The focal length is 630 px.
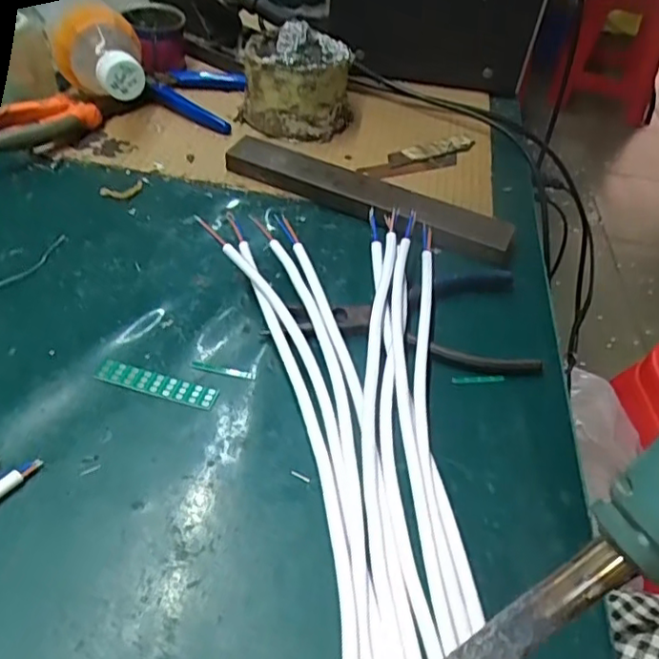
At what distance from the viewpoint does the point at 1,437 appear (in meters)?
0.292

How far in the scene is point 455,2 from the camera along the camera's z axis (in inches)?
21.93

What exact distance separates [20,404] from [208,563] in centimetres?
12.5

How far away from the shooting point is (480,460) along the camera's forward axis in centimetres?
30.4

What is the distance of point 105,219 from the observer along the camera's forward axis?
41.9 cm

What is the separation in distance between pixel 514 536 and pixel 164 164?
1.145 ft

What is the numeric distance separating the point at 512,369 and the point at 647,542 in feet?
0.584

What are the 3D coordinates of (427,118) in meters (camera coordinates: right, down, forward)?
(0.084, -0.181, 0.539)

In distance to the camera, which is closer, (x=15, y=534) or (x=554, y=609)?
(x=554, y=609)

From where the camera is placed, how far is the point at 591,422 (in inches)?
26.07

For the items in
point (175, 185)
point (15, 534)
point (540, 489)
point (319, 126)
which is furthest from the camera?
point (319, 126)

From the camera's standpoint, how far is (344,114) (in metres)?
0.523

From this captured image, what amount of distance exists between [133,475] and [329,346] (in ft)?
0.387

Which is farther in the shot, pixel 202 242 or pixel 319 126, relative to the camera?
pixel 319 126

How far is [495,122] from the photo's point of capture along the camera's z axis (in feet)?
1.746

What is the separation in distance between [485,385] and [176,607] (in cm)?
18.6

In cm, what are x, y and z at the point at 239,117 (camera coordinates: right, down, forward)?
(-7.3, -17.3, 51.4)

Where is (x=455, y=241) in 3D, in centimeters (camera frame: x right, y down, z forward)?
(8.3, -5.8, 41.7)

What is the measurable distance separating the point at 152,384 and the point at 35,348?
0.218 ft

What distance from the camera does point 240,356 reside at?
1.114 ft

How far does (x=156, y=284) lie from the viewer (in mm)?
378

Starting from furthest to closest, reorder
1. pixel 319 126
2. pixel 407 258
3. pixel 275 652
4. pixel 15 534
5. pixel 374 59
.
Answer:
pixel 374 59 → pixel 319 126 → pixel 407 258 → pixel 15 534 → pixel 275 652
